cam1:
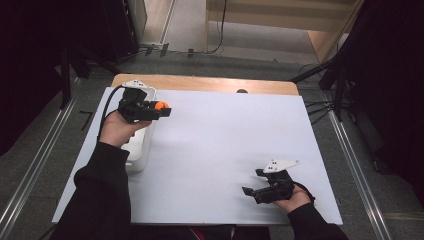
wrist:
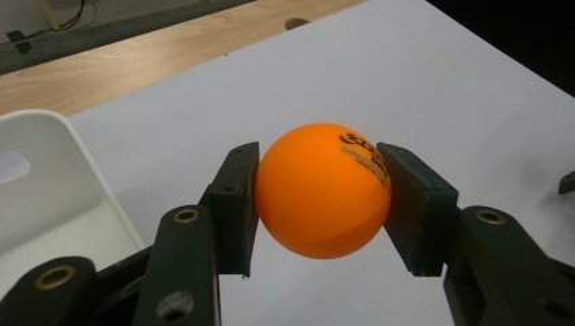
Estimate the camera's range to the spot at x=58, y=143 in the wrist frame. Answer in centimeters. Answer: Approx. 17.6 cm.
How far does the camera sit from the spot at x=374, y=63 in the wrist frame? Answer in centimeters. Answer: Approx. 40.0 cm.
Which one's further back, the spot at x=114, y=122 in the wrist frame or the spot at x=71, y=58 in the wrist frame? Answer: The spot at x=71, y=58 in the wrist frame.
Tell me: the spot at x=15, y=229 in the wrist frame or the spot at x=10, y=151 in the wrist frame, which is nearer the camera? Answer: The spot at x=10, y=151 in the wrist frame.
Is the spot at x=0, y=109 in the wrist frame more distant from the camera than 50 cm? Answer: No.
